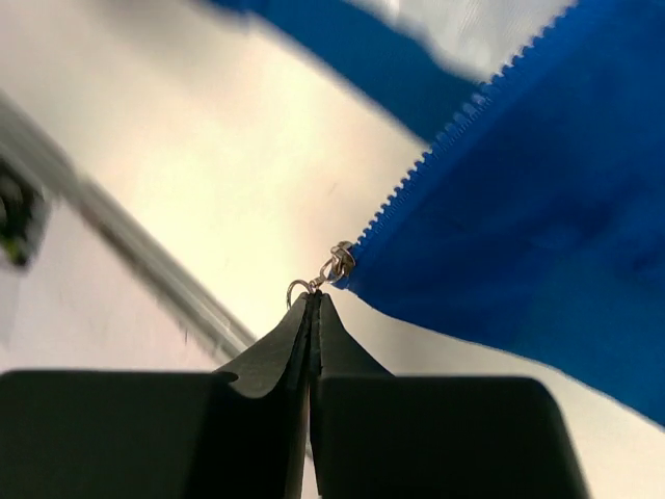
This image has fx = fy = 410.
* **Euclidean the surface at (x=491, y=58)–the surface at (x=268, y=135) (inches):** 5.0
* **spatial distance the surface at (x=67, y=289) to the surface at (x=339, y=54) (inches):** 13.4
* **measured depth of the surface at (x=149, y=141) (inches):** 11.1
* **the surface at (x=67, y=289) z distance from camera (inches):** 15.1
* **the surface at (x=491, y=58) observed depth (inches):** 7.0
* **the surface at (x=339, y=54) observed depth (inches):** 8.1
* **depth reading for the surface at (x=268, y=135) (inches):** 9.5
